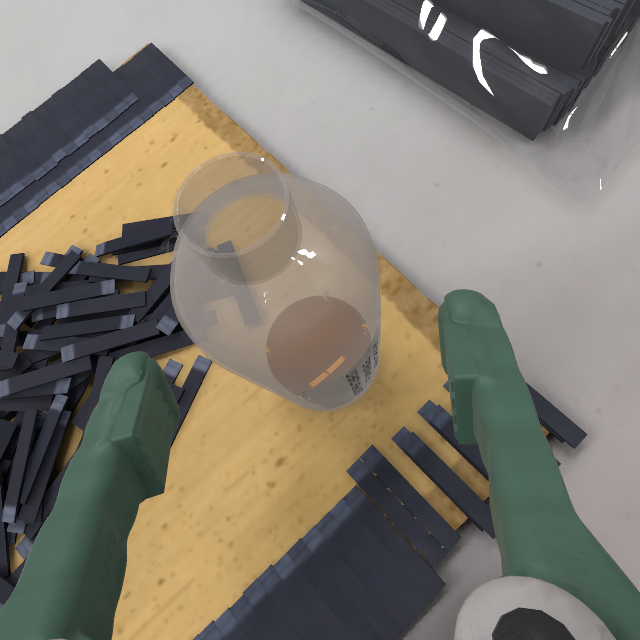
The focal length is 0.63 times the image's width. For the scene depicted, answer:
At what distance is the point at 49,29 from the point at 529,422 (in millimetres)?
486

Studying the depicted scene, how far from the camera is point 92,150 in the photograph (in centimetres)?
30.3

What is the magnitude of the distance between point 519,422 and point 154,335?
8.39 inches

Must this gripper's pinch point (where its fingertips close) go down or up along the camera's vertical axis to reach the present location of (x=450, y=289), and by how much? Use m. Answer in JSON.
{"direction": "up", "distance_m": 0.032}

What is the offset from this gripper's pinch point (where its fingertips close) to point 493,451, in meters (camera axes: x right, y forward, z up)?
(0.038, -0.059, -0.011)

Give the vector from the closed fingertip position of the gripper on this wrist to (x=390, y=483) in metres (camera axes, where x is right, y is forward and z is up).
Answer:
(0.042, 0.075, -0.071)

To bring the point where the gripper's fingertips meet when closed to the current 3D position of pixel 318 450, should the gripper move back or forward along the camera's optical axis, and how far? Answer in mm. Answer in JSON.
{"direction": "forward", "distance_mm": 87}

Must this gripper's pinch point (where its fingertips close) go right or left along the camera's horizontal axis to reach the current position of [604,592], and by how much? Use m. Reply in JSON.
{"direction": "right", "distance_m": 0.042}

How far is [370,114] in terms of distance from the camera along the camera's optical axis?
290 mm

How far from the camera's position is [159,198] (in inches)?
11.19

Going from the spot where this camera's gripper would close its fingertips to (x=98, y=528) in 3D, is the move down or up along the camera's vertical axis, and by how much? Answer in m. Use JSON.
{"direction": "down", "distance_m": 0.028}

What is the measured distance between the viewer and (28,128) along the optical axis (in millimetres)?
316

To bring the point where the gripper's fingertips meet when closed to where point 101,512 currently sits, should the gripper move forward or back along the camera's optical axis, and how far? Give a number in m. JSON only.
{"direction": "back", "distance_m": 0.050}

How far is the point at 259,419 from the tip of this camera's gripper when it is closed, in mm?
108

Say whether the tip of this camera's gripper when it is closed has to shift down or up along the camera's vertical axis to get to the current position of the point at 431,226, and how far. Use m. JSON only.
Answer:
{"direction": "up", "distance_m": 0.072}

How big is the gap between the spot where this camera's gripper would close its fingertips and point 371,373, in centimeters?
6.4

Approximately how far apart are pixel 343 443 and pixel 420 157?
191mm

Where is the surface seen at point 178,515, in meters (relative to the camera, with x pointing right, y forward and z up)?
(-0.077, 0.222, -0.106)

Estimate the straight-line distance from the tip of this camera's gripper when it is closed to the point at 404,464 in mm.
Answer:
112

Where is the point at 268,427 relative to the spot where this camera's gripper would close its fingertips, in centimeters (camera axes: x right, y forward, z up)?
(-2.3, 9.4, -4.7)
